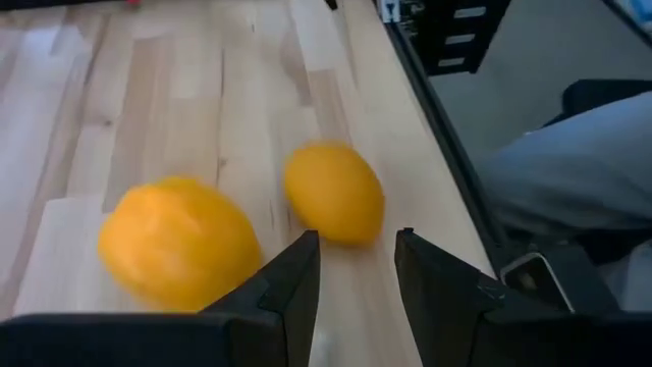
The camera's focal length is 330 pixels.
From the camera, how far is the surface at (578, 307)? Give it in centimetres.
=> 16.2
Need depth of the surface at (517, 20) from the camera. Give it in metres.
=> 1.602
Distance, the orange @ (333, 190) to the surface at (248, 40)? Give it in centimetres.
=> 23.8
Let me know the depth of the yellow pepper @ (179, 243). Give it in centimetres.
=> 16.3
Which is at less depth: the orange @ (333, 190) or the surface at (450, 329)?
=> surface at (450, 329)
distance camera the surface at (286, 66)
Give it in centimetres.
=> 33.4
